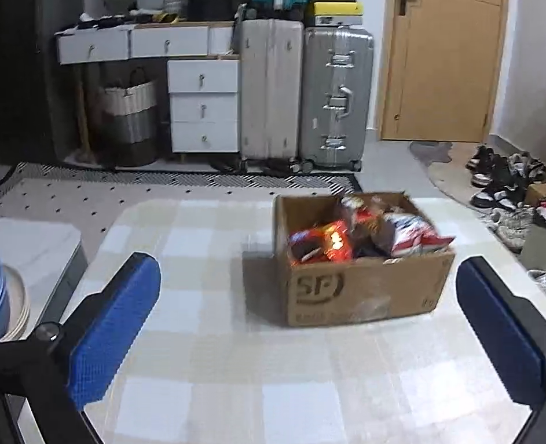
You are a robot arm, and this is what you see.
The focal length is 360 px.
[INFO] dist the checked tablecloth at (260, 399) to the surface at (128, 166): 7 ft.
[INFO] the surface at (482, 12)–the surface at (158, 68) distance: 8 ft.
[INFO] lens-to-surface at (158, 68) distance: 7 ft.
